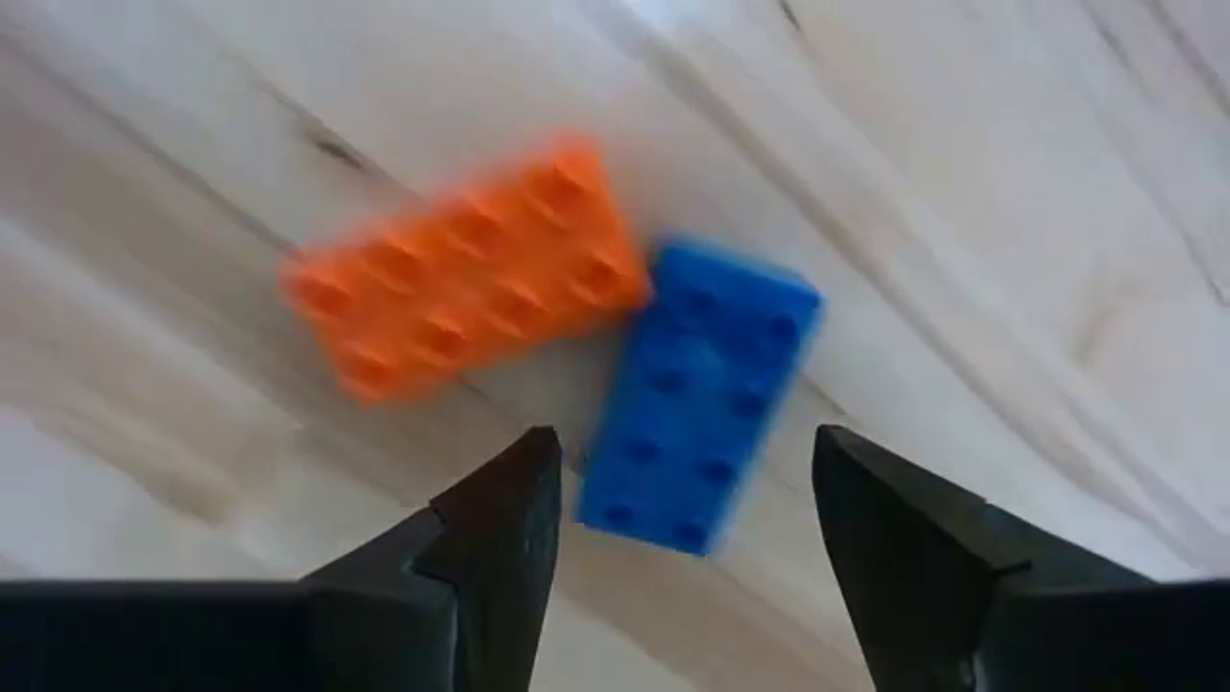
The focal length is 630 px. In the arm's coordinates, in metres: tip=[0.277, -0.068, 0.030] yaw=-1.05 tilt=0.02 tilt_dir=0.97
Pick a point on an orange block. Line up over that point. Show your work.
Orange block: pixel (489, 275)
Where the gripper would land: (675, 409)
Error right in the picture: about -0.036 m
Error up in the picture: about 0.028 m
Picture right, in the arm's axes = (cos(yaw), sin(yaw)) = (cos(-1.05), sin(-1.05)) = (0.498, -0.867)
Picture up, in the arm's axes = (-sin(yaw), cos(yaw)) = (0.867, 0.498)
Move = error right * picture right + error up * picture up = -0.036 * (0.498, -0.867) + 0.028 * (0.867, 0.498) = (0.006, 0.045) m
Target = tip + move = (0.277, -0.068) + (0.006, 0.045) = (0.283, -0.023) m
Distance to move = sqrt(0.006^2 + 0.045^2) = 0.045 m
Already lined up (within 0.02 m)? 0.045 >= 0.02, so no
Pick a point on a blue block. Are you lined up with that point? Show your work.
Blue block: pixel (723, 327)
Where the gripper would land: (675, 409)
Error right in the picture: about 0.009 m
Error up in the picture: about 0.017 m
Picture right, in the arm's axes = (cos(yaw), sin(yaw)) = (cos(-1.05), sin(-1.05)) = (0.498, -0.867)
Picture up, in the arm's axes = (-sin(yaw), cos(yaw)) = (0.867, 0.498)
Move = error right * picture right + error up * picture up = 0.009 * (0.498, -0.867) + 0.017 * (0.867, 0.498) = (0.019, 0.001) m
Target = tip + move = (0.277, -0.068) + (0.019, 0.001) = (0.296, -0.067) m
Distance to move = sqrt(0.019^2 + 0.001^2) = 0.019 m
Lined up (within 0.02 m)? 0.019 < 0.02, so yes
